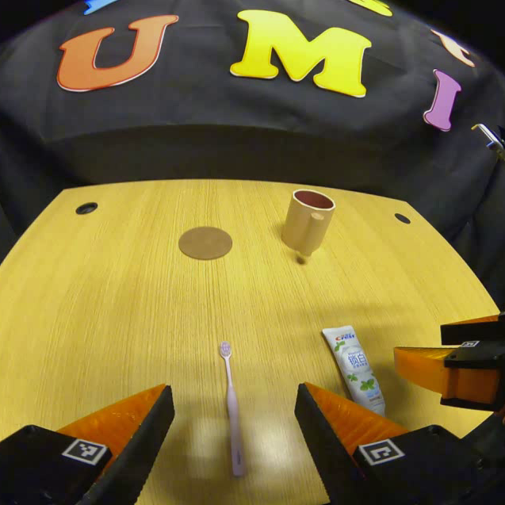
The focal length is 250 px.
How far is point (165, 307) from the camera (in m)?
0.32
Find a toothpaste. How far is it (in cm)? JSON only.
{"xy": [350, 356], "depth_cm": 27.4}
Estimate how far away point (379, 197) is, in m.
0.66
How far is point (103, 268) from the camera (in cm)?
35.4
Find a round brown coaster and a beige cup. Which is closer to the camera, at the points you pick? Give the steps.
Round brown coaster: at (205, 241), depth ~ 41.5 cm
Beige cup: at (311, 207), depth ~ 34.2 cm
Comparison: 34.2 < 41.5
Answer: beige cup
